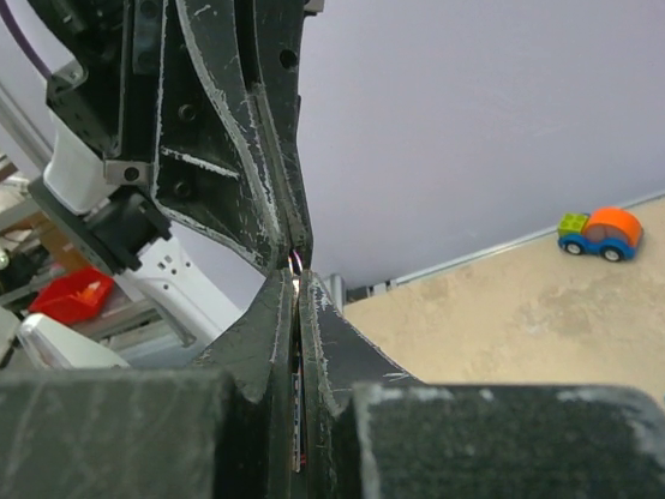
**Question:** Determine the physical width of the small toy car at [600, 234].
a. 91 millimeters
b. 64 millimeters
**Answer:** b

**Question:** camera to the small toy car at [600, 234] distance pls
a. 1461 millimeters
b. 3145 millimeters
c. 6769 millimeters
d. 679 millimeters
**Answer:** d

